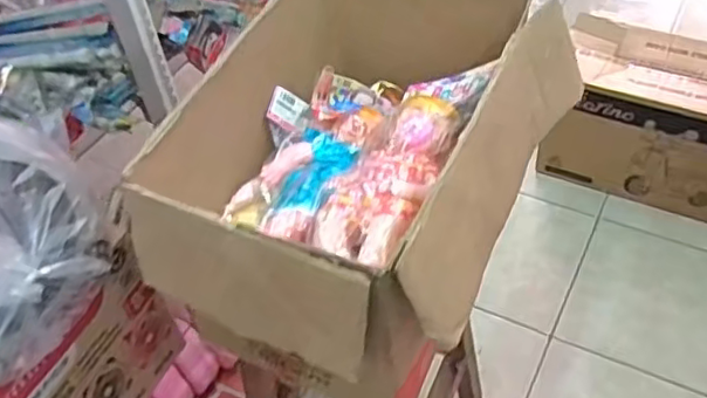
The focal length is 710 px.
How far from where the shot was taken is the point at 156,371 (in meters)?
1.050

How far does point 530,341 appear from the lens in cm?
159.8

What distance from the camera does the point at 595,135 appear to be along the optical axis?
5.698 ft

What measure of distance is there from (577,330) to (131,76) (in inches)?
42.75

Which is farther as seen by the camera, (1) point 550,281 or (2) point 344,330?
(1) point 550,281

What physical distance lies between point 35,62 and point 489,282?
3.523 ft

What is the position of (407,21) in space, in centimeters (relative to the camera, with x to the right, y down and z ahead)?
(7.8, -25.4, 100.9)

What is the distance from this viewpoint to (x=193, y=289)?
2.349 feet

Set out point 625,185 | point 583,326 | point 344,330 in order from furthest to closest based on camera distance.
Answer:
point 625,185
point 583,326
point 344,330

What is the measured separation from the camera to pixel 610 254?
1.718 m

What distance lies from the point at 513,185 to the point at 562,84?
0.529 feet

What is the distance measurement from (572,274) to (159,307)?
1.040 metres

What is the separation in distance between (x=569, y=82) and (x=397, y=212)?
308mm

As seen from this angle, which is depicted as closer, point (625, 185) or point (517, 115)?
point (517, 115)

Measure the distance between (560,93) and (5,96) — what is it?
94.5 cm

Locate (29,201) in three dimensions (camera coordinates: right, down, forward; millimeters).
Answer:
(-331, 2, 752)

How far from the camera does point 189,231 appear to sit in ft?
2.240

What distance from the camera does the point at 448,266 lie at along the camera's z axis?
677 mm

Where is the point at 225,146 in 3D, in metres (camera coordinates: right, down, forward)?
(-0.153, -0.063, 0.862)

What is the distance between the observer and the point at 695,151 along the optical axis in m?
1.609

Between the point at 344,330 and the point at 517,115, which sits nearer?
the point at 344,330

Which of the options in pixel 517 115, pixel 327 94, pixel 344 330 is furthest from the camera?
pixel 327 94

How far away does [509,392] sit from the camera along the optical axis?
1.545 m
